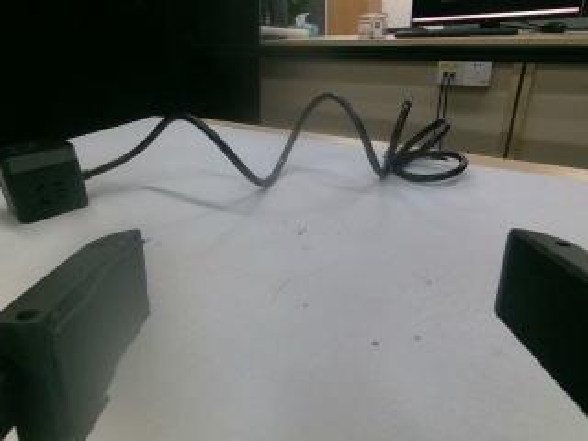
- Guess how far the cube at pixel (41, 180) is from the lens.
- The distance from the camera to the cube at pixel (41, 180) is 328 mm.
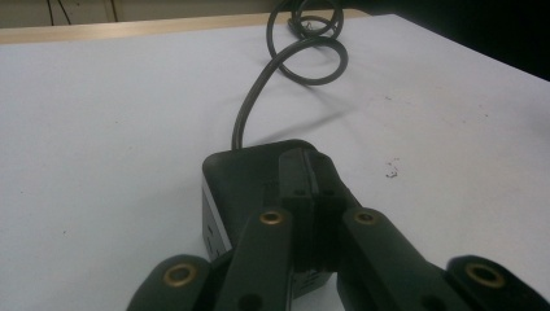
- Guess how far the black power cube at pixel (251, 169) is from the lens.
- The distance from the camera to the black power cube at pixel (251, 169) is 126 mm.
